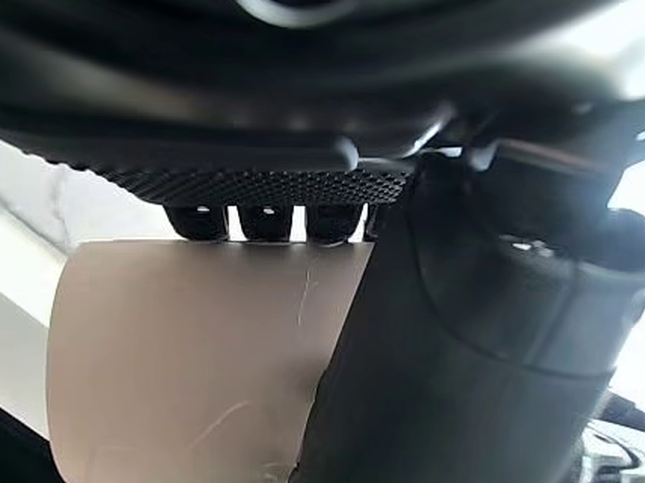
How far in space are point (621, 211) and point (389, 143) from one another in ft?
0.111

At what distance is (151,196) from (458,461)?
0.073 metres

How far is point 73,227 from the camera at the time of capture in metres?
0.507

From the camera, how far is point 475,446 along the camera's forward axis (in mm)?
67

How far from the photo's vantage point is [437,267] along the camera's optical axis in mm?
63

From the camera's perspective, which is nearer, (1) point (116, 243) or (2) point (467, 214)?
(2) point (467, 214)

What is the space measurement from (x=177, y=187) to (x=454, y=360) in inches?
2.28

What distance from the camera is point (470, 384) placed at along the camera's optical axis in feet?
0.211

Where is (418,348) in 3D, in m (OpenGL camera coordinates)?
(0.014, -0.016, -0.066)

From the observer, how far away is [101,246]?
120mm

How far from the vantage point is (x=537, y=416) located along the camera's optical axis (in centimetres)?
6.5

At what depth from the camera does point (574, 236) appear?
0.200 ft

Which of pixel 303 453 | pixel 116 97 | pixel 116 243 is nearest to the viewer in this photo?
pixel 116 97

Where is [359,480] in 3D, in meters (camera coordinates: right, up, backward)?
(0.006, -0.042, -0.076)

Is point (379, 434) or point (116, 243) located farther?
point (116, 243)

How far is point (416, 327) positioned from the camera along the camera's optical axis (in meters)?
0.066

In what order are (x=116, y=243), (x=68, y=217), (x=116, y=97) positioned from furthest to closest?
1. (x=68, y=217)
2. (x=116, y=243)
3. (x=116, y=97)

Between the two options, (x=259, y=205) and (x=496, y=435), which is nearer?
(x=496, y=435)

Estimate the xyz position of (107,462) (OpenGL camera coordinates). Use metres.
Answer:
(-0.052, -0.054, -0.104)

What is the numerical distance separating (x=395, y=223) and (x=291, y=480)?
0.205ft

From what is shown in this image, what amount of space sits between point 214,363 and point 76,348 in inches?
1.34

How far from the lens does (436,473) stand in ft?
0.227

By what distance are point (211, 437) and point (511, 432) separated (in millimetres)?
70
